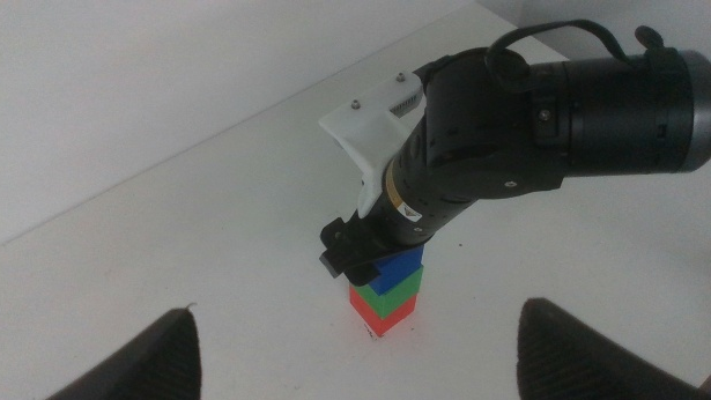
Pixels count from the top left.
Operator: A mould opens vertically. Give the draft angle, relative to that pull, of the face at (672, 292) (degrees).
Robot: 90
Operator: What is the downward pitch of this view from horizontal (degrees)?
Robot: 54
